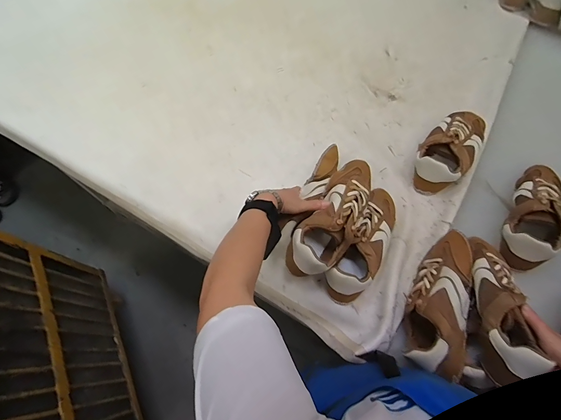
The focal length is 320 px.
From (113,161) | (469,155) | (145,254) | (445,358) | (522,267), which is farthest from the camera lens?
(145,254)

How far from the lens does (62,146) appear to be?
75.1 cm

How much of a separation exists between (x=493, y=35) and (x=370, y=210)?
2.246 ft

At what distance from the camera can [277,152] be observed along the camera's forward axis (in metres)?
0.75

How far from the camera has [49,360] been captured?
0.78 m

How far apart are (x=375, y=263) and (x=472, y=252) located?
16.4 cm

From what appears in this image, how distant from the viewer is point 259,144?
76.1 centimetres

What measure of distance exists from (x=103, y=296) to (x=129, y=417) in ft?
1.40

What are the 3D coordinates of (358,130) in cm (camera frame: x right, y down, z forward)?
(18.5, -18.9, 75.4)

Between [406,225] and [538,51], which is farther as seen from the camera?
[538,51]

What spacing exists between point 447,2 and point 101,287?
1498 millimetres

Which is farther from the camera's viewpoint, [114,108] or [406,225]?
[114,108]

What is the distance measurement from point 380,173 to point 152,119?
58.2 cm

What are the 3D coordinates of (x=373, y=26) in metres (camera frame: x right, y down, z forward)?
(0.263, -0.518, 0.896)

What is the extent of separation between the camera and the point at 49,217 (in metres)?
1.56

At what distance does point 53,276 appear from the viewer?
957 millimetres

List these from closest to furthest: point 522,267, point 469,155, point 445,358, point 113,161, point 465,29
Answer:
point 445,358 → point 522,267 → point 469,155 → point 113,161 → point 465,29

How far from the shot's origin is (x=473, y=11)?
915 mm

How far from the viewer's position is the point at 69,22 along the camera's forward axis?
963 millimetres

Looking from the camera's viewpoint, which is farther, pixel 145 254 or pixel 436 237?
pixel 145 254

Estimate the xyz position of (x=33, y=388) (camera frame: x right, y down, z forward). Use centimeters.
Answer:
(-54.3, 39.2, 69.7)

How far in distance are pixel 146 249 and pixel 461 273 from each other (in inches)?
54.30

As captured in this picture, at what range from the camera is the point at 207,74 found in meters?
0.87
